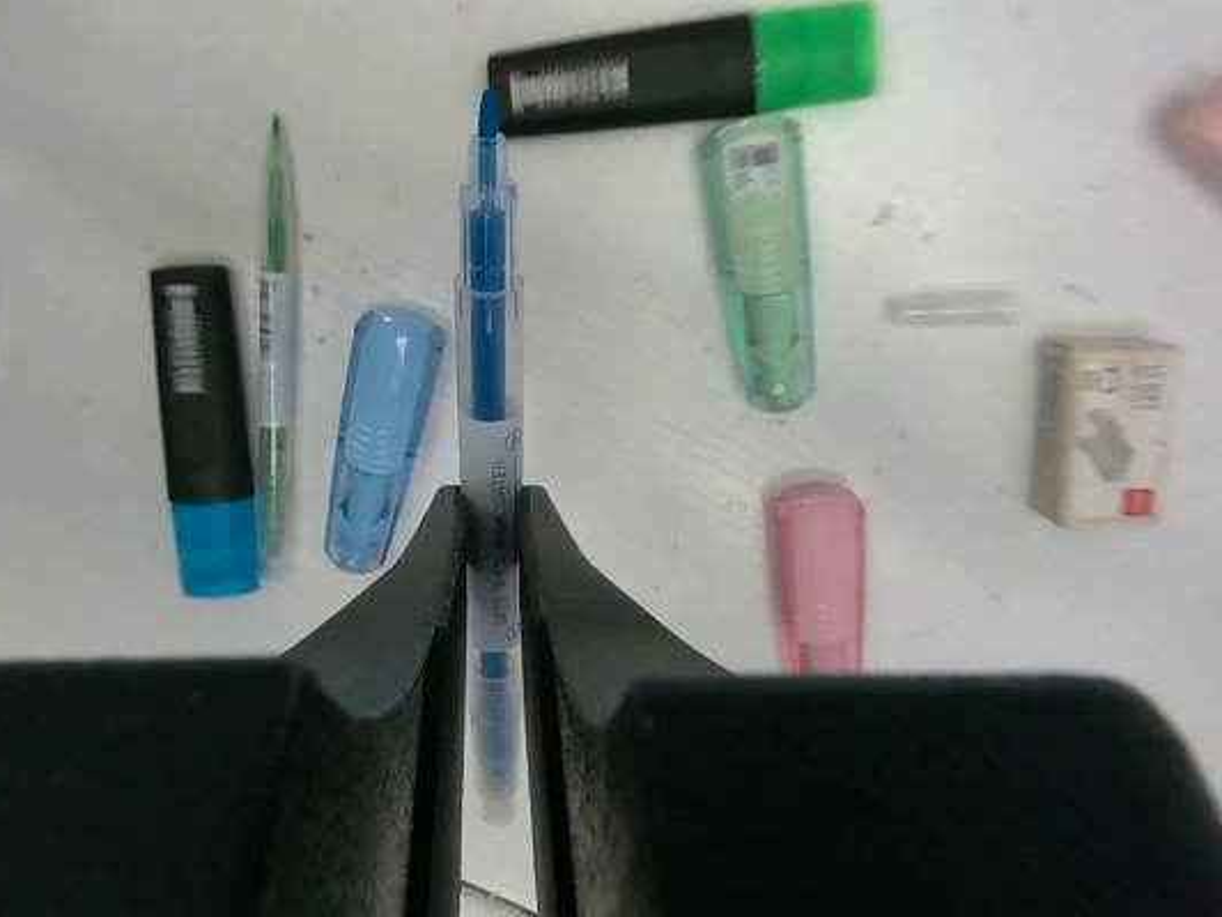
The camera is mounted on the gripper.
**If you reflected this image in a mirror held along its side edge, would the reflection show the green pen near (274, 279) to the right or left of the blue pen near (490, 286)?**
right

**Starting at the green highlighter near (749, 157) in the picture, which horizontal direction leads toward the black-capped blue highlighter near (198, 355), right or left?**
left

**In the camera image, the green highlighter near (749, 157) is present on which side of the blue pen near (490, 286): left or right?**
right

